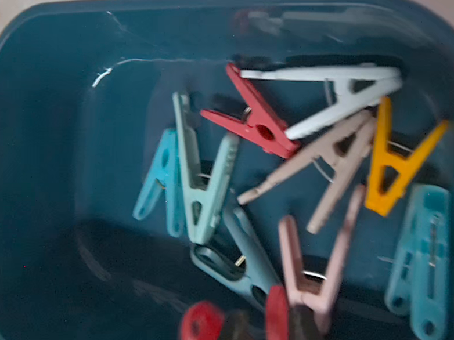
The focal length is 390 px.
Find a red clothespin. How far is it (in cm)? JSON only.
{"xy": [264, 128], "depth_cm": 20.3}
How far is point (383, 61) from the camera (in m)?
0.18
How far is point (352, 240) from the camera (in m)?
0.19
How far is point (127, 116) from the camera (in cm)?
24.9
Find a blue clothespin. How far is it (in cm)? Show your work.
Pixel: (418, 273)
Edge pixels: (393, 263), (448, 265)
Apparent size = sqrt((448 - 393)**2 + (265 - 263)**2) = 55 px
True size ~ 2.3 cm
Depth = focal length * true size / apparent size = 390 * 2.3 / 55 = 16.3 cm
